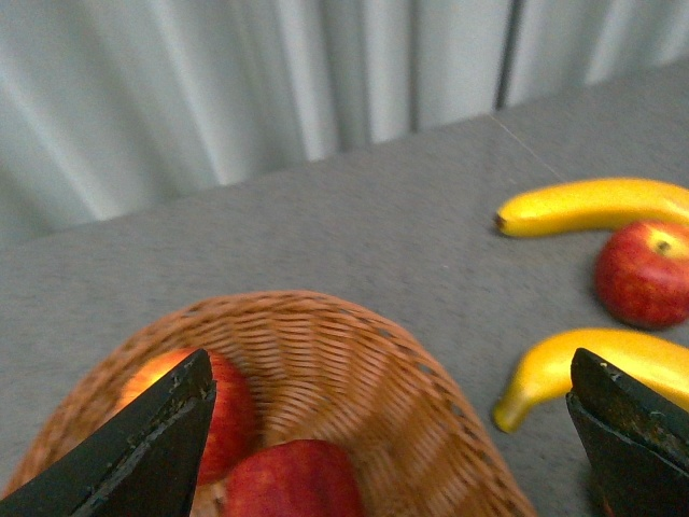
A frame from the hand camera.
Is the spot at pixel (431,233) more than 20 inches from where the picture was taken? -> No
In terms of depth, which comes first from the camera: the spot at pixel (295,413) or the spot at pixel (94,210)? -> spot at pixel (295,413)
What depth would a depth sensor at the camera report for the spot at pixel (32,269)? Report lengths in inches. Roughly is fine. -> 16
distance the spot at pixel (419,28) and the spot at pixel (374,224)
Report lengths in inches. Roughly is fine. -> 9
